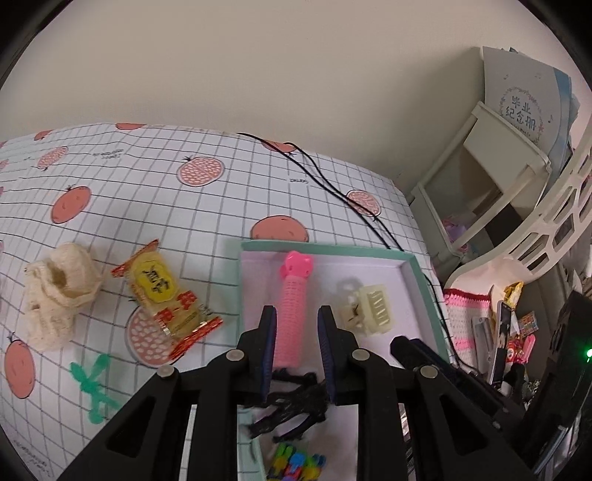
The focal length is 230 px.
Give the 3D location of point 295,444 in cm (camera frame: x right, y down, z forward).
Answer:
(0.0, 16.1, 14.4)

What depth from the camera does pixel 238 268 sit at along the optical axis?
7.80 inches

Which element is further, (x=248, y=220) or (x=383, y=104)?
(x=383, y=104)

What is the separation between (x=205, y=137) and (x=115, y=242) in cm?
23.2

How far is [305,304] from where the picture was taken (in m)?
0.200

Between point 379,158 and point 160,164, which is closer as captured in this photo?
point 160,164

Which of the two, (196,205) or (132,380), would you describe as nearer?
(132,380)

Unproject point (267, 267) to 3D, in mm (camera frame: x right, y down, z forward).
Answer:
(-28, 13, 229)

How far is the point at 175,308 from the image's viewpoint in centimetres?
15.6

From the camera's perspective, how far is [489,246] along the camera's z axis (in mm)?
513

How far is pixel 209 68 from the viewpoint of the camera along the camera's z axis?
27.6 centimetres

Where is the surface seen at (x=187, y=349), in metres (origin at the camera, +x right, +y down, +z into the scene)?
(-0.086, 0.075, 0.156)

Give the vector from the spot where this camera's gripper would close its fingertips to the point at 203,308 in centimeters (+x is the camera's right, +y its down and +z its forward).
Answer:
(-7.4, 0.9, 3.9)

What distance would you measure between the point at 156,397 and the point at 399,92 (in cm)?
51.0

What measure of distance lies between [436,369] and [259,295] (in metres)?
0.171

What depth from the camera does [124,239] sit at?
0.191 m

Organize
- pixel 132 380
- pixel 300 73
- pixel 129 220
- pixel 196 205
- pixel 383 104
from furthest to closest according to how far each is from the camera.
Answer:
pixel 383 104, pixel 300 73, pixel 196 205, pixel 129 220, pixel 132 380

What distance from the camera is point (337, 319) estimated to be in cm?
22.3

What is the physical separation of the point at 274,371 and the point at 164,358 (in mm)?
93

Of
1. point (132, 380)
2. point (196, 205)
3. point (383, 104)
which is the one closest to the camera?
point (132, 380)

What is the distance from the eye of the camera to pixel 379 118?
375 millimetres

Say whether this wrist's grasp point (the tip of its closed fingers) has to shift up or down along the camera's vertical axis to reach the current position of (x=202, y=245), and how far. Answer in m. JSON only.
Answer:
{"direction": "up", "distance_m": 0.044}

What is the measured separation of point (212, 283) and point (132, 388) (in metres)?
0.126

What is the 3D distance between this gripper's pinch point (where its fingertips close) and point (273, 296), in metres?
0.088

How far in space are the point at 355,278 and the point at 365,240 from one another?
0.242 feet

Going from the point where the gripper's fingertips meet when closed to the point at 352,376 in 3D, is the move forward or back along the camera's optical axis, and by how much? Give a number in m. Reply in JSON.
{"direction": "back", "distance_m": 0.059}

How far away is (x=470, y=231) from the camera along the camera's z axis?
332 millimetres
